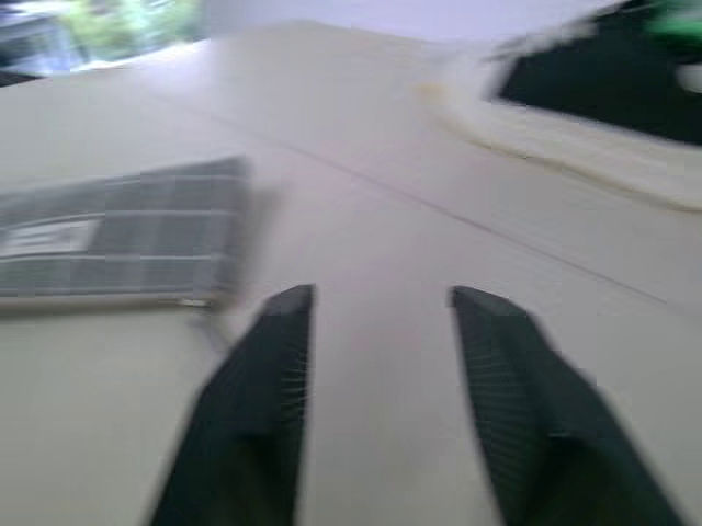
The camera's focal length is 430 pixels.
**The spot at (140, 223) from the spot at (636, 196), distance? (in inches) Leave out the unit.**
12.4

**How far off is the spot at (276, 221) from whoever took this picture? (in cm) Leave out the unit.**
28.5

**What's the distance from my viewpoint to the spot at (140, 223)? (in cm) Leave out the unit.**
25.1

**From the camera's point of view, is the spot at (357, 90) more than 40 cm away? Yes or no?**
Yes.

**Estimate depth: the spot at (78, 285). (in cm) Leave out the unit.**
22.2

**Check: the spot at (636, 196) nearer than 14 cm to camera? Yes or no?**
No.

